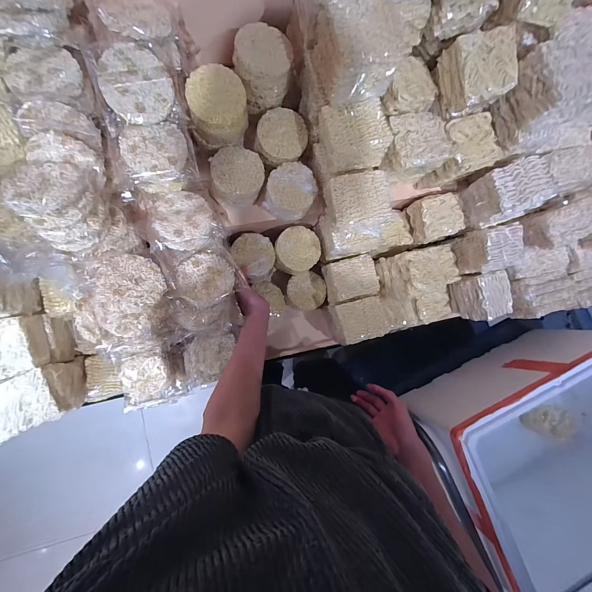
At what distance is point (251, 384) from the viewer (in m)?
0.518

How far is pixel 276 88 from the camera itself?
60.2 cm

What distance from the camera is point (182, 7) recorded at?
1.928 ft

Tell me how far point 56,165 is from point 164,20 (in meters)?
0.319

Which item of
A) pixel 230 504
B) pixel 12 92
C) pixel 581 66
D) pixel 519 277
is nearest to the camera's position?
pixel 230 504

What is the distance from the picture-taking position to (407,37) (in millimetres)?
581

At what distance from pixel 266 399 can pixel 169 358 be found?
0.303m

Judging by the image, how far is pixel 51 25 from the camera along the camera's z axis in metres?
0.452

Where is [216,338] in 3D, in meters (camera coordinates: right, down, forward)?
(-0.200, 0.107, 0.715)

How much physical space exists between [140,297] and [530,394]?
2.936ft

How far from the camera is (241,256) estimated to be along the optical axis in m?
0.719

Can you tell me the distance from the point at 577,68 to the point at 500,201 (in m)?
0.244

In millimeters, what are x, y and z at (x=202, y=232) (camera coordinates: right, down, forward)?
(-187, -126, 569)

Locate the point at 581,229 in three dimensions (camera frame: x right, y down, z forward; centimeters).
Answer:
(69.5, -16.3, 69.6)

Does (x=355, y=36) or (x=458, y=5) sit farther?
(x=458, y=5)

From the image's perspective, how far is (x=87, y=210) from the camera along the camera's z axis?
49.5 centimetres

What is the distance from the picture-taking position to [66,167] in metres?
0.499

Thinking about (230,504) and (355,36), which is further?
(355,36)

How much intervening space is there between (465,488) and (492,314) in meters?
0.447

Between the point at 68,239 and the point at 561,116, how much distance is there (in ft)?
3.140

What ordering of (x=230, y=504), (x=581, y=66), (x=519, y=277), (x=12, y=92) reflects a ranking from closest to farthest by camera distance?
(x=230, y=504), (x=12, y=92), (x=581, y=66), (x=519, y=277)

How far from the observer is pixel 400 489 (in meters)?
0.334
